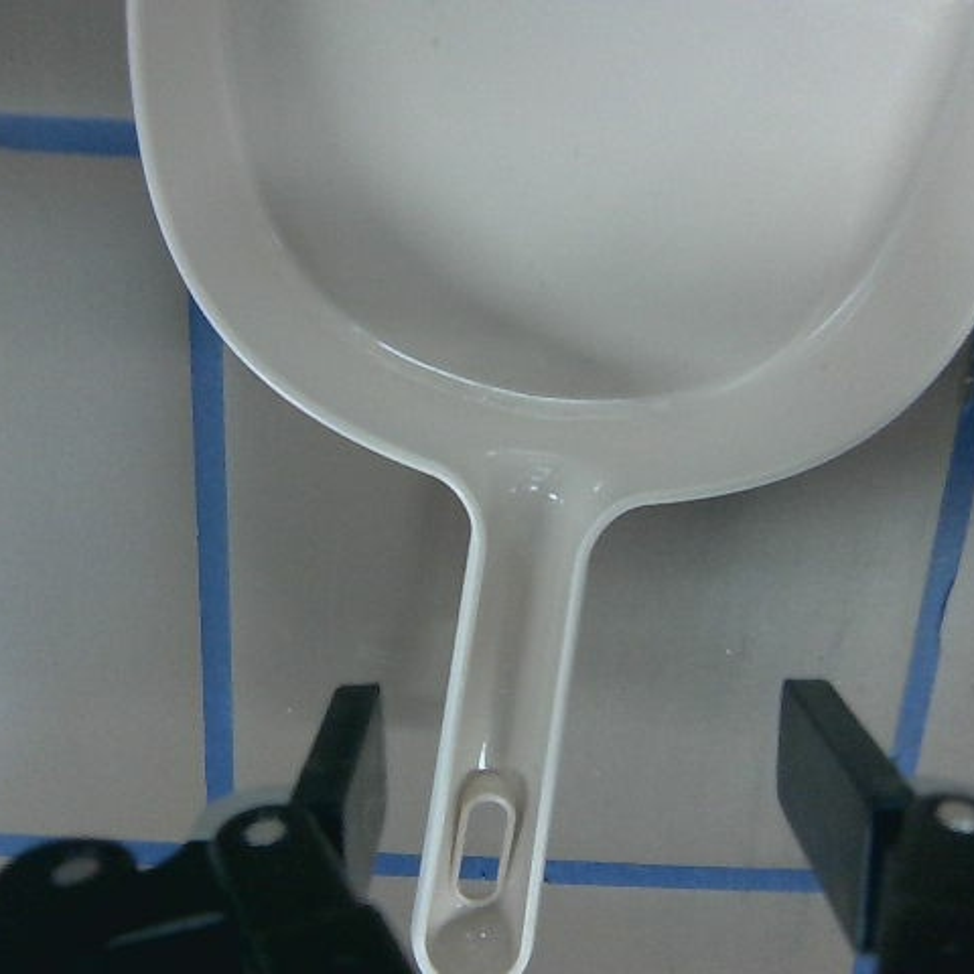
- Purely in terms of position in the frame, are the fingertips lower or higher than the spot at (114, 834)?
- higher
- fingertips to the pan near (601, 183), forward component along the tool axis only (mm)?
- 138 millimetres
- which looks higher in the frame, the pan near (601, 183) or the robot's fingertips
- the pan near (601, 183)
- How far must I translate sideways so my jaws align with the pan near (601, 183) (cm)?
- 1.0 centimetres right
